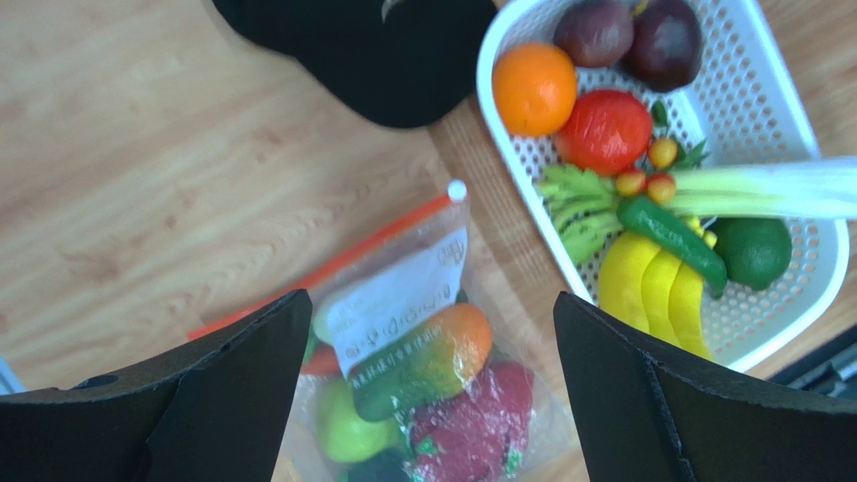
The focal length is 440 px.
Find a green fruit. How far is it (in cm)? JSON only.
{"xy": [754, 239], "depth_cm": 38.8}
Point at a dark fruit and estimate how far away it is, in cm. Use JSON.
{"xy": [661, 62], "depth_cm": 36.2}
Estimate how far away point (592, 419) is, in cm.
11.2
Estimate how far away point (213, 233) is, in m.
0.38
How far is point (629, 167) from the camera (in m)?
0.38
